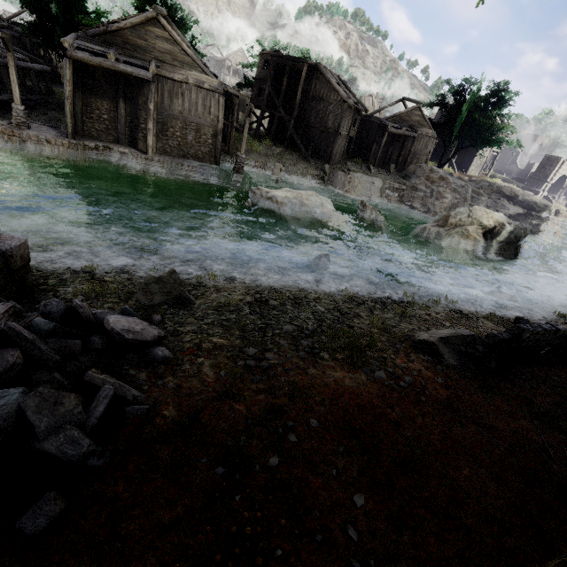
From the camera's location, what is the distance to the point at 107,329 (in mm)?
4176

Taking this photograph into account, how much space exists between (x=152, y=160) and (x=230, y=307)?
60.1ft

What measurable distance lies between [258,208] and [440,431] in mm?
15922

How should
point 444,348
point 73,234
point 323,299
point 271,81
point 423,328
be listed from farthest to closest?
1. point 271,81
2. point 73,234
3. point 323,299
4. point 423,328
5. point 444,348

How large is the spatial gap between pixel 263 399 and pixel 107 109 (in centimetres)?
2466

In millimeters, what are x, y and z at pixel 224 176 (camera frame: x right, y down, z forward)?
(-4630, -8390, 22281)

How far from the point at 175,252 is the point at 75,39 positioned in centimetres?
1786

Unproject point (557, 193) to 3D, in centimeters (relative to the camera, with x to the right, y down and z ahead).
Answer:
(4878, -1600, 5044)

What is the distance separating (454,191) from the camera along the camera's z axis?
35.6 meters

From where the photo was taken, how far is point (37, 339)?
3.47 meters

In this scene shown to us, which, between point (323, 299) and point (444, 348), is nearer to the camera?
point (444, 348)

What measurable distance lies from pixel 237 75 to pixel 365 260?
237 feet

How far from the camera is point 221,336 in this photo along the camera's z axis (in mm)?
5301

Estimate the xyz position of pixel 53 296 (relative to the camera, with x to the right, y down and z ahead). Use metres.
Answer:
(-4.72, 0.26, 5.82)

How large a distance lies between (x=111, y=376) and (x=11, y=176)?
17.8 m

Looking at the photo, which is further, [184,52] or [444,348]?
[184,52]

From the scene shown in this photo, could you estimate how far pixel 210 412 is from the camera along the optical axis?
3453mm

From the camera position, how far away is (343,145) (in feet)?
113

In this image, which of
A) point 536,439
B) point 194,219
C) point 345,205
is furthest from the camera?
point 345,205

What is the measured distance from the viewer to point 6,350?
3.08 m

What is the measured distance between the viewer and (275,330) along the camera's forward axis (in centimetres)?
585

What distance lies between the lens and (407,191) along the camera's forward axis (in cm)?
3459

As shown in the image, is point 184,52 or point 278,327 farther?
point 184,52
